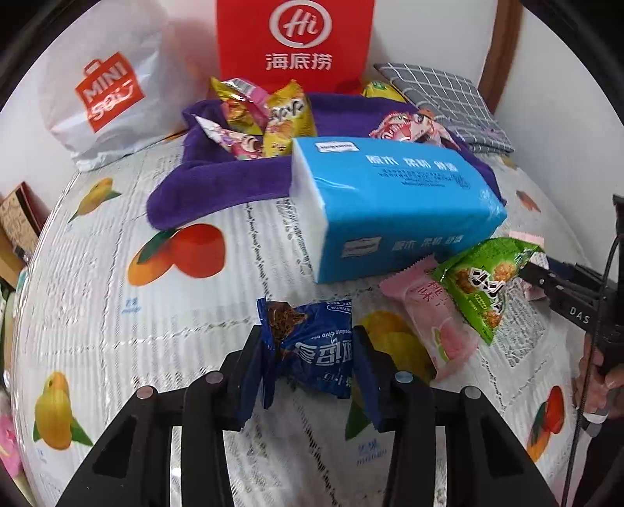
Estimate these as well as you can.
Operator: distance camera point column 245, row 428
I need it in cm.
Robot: approx. 10.0 cm
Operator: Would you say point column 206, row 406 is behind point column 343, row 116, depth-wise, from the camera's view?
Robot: no
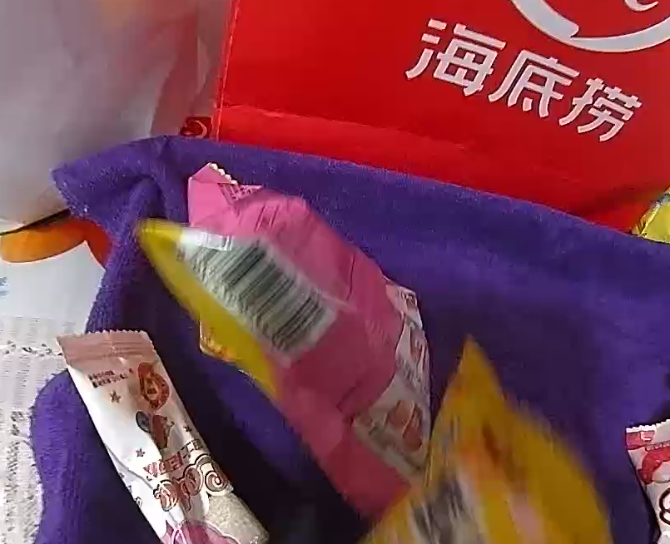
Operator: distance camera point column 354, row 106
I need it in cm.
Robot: approx. 19.1 cm
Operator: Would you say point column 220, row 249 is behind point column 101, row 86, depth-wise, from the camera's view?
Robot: no
